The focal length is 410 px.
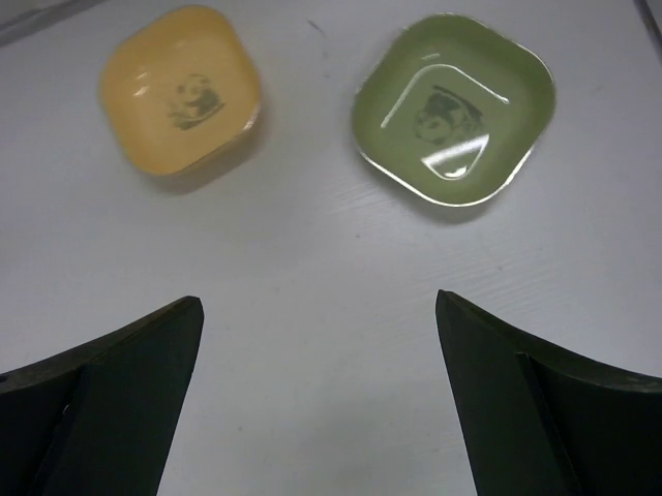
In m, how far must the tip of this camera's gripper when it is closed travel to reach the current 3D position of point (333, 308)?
0.213

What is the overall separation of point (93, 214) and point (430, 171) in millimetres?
331

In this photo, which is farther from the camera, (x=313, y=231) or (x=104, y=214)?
(x=104, y=214)

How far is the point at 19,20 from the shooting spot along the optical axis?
447 millimetres

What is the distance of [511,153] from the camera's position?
33.8 centimetres

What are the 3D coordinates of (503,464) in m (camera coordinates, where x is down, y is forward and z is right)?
(0.049, 0.093, 0.039)

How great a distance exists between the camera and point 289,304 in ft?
1.202

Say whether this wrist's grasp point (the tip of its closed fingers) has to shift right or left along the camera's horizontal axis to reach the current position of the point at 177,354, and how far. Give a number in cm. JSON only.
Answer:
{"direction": "left", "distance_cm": 4.2}

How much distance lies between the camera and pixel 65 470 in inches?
2.89

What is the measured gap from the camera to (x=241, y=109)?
38.0cm

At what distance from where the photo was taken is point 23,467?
65mm

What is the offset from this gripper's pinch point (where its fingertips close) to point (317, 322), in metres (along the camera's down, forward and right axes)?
(0.044, 0.212, -0.009)

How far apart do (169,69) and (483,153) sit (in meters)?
0.305

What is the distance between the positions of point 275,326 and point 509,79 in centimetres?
29.0

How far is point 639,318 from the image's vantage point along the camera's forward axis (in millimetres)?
320

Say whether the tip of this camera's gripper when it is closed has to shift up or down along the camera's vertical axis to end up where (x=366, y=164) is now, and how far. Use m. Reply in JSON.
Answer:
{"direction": "up", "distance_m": 0.096}

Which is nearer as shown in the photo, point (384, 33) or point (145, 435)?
point (145, 435)

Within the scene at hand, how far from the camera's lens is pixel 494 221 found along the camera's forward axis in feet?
1.128

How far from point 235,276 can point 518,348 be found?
31.6cm

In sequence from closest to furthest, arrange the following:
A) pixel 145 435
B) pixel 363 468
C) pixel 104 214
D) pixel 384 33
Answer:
pixel 145 435 < pixel 363 468 < pixel 384 33 < pixel 104 214

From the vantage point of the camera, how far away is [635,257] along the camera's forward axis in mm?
325

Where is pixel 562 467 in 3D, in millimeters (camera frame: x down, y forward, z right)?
(37, 69, 39)

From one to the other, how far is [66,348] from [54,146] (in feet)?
0.688

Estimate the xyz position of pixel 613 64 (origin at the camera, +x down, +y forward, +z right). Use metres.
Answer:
(-0.157, 0.340, 0.237)

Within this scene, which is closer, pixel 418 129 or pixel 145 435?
pixel 145 435

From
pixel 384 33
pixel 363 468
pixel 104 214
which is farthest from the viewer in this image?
pixel 104 214

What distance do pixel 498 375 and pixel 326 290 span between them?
271 mm
